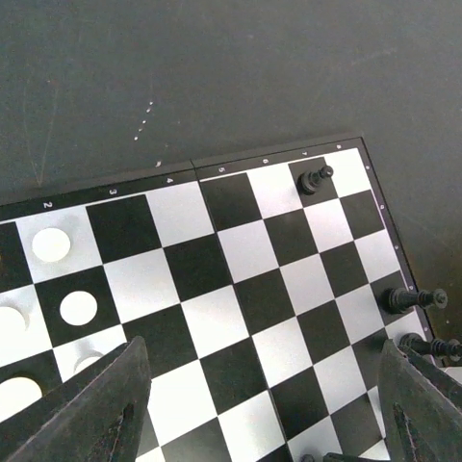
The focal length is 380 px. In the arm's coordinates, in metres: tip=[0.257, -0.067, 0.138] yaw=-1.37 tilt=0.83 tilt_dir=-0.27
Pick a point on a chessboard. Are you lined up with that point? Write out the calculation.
Chessboard: pixel (249, 281)
Going straight down, the gripper lands at: (168, 349)
Offset right in the picture ≈ 0.046 m
Offset up in the picture ≈ 0.039 m
Picture right, in the arm's axes = (cos(yaw), sin(yaw)) = (cos(-1.37), sin(-1.37)) = (0.199, -0.980)
Picture up, in the arm's axes = (-sin(yaw), cos(yaw)) = (0.980, 0.199)
Move = offset right * picture right + offset up * picture up = 0.046 * (0.199, -0.980) + 0.039 * (0.980, 0.199) = (0.047, -0.037) m
Goal = tip + move = (0.257, -0.067) + (0.047, -0.037) = (0.304, -0.104) m
Distance to move = sqrt(0.047^2 + (-0.037)^2) = 0.060 m
Lined up (within 0.02 m)? 0.060 >= 0.02, so no
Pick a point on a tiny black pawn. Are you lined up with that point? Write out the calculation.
Tiny black pawn: pixel (399, 300)
Going straight down, the gripper lands at: (168, 349)
Offset right in the picture ≈ 0.152 m
Offset up in the picture ≈ 0.031 m
Picture right, in the arm's axes = (cos(yaw), sin(yaw)) = (cos(-1.37), sin(-1.37)) = (0.199, -0.980)
Picture up, in the arm's axes = (-sin(yaw), cos(yaw)) = (0.980, 0.199)
Move = offset right * picture right + offset up * picture up = 0.152 * (0.199, -0.980) + 0.031 * (0.980, 0.199) = (0.061, -0.143) m
Goal = tip + move = (0.257, -0.067) + (0.061, -0.143) = (0.318, -0.210) m
Distance to move = sqrt(0.061^2 + (-0.143)^2) = 0.155 m
Lined up (within 0.02 m)? 0.155 >= 0.02, so no
